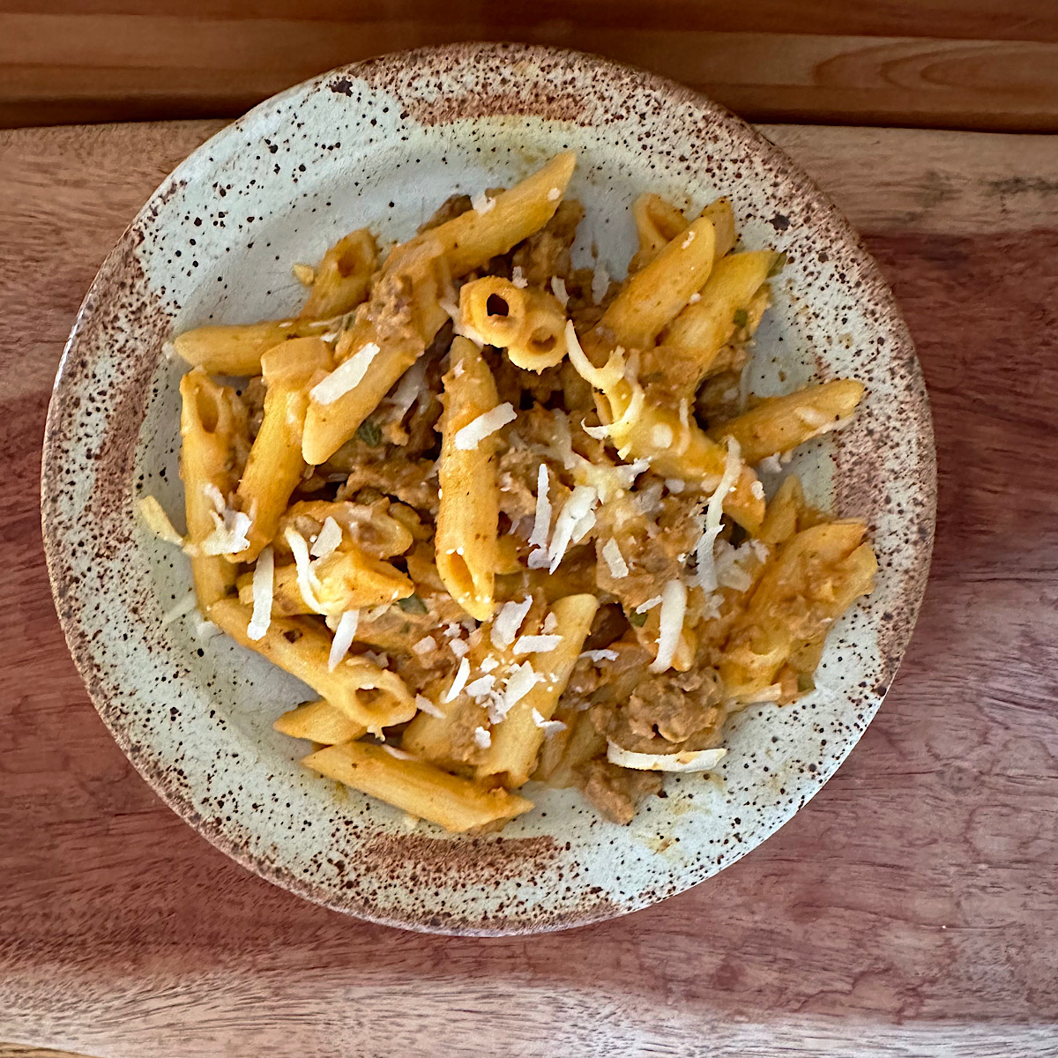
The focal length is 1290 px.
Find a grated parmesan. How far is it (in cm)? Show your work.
Location: (715, 518)
Edges: (702, 589), (734, 439)
Size in the image = sqrt((734 - 702)^2 + (589 - 439)^2) = 153 px
Real size ≈ 3.7 cm
Distance from the camera = focal length * real size / size in the image = 1290 * 3.7 / 153 = 31.2 cm
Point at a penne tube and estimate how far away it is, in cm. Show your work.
Location: (467, 486)
Edges: (464, 338), (474, 617)
Size in the image = sqrt((474 - 464)^2 + (617 - 338)^2) = 279 px
Real size ≈ 6.4 cm
Distance from the camera = focal length * real size / size in the image = 1290 * 6.4 / 279 = 29.6 cm
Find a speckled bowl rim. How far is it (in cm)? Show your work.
Location: (473, 55)
Edges: (137, 766), (809, 182)
Size in the image = sqrt((809 - 137)^2 + (766 - 182)^2) = 890 px
Real size ≈ 21.6 cm
Distance from the camera = focal length * real size / size in the image = 1290 * 21.6 / 890 = 31.3 cm
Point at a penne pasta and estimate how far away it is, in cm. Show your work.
Location: (515, 508)
Edges: (145, 497), (869, 550)
Size in the image = sqrt((869 - 145)^2 + (550 - 497)^2) = 726 px
Real size ≈ 17.5 cm
Distance from the camera = focal length * real size / size in the image = 1290 * 17.5 / 726 = 31.1 cm
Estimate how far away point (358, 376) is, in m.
0.290
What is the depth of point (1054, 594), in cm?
36.6
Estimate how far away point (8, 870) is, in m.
0.375
